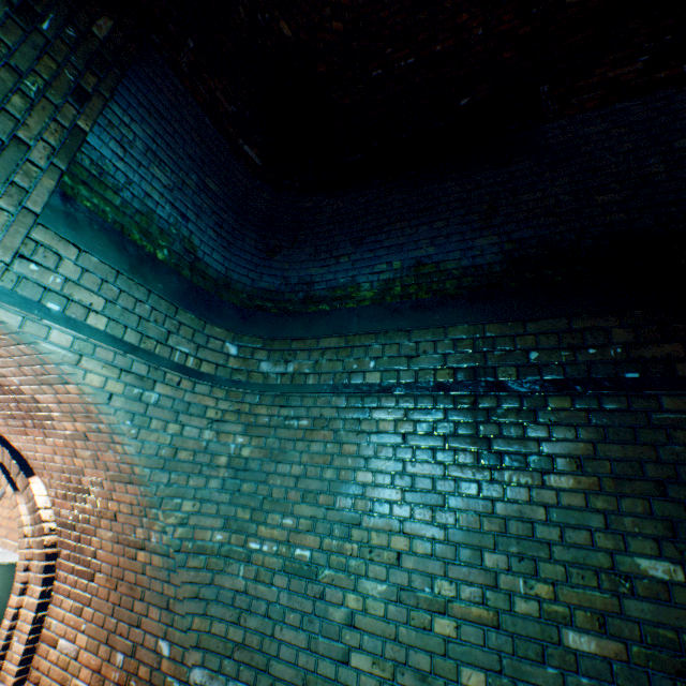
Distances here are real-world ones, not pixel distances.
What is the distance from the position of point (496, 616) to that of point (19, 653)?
156 inches

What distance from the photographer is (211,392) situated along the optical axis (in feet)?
9.96

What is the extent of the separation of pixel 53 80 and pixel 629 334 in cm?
389

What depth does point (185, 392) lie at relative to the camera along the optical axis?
291cm

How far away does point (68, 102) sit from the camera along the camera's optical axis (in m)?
2.16

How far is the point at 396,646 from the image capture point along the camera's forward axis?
2008 millimetres

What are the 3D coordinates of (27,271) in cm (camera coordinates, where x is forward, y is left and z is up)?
(201, 185, 42)

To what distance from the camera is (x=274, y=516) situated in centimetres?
265

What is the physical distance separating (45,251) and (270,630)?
2856mm

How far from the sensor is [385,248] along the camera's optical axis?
3279 millimetres

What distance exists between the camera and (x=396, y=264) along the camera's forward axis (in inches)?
124

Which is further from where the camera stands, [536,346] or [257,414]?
[257,414]

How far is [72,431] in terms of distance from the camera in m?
2.77

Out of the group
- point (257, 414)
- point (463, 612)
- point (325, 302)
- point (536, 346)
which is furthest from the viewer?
point (325, 302)

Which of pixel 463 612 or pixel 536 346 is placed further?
pixel 536 346

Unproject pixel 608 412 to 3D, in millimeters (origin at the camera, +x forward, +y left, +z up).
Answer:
(2039, -1577, -411)

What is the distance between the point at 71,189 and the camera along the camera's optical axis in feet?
7.39

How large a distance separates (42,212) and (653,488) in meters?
3.82

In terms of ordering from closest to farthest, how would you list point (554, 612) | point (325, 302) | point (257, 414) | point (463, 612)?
1. point (554, 612)
2. point (463, 612)
3. point (257, 414)
4. point (325, 302)

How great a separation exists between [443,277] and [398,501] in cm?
179

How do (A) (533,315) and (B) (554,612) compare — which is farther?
(A) (533,315)

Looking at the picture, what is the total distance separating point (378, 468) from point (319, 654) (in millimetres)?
1166

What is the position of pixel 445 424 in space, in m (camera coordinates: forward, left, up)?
(2.40, -0.72, -0.57)
